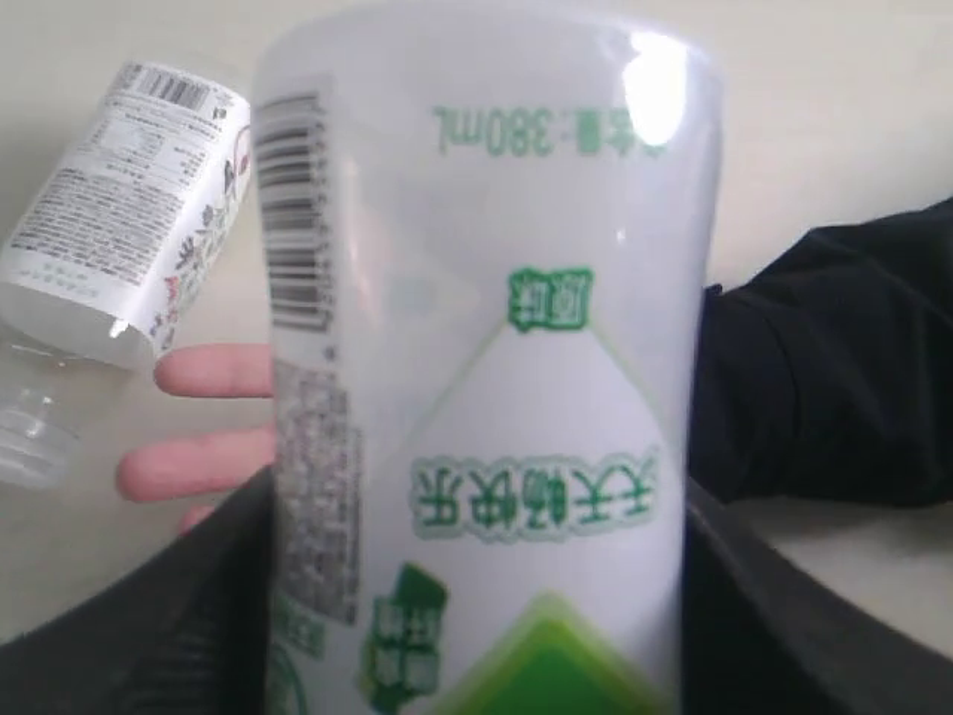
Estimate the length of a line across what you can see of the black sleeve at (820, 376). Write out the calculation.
Actual size ≈ 12.2 cm
Opposite edges: (820, 228), (820, 498)
Apparent size = 498 − 228 = 270 px
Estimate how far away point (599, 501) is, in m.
0.078
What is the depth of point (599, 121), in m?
0.073
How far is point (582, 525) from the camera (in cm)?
7.7
